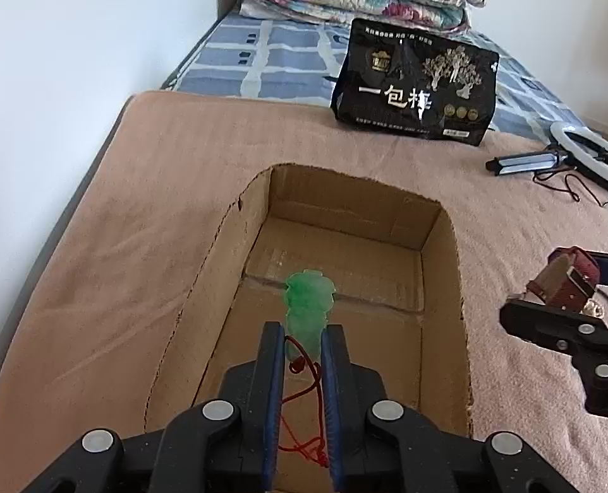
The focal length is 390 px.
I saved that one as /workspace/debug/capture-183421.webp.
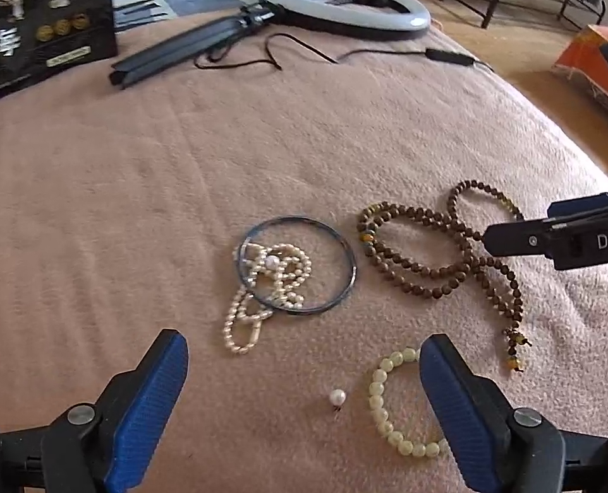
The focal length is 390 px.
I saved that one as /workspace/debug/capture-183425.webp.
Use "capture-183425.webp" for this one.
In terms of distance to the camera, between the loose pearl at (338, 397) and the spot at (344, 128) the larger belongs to the spot at (344, 128).
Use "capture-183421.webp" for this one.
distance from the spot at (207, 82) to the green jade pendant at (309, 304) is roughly 24 inches
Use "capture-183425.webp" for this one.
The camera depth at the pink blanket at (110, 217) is 9 inches.
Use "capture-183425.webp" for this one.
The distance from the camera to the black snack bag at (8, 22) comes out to 10 inches.
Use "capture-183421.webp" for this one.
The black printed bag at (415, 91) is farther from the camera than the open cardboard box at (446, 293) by 8 inches.
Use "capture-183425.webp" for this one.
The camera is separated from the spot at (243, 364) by 8 inches.
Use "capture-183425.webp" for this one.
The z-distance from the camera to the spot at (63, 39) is 12 inches.
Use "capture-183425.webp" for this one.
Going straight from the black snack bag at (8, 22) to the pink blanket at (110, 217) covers 10 inches.
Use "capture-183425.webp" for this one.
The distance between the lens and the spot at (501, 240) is 8 inches.
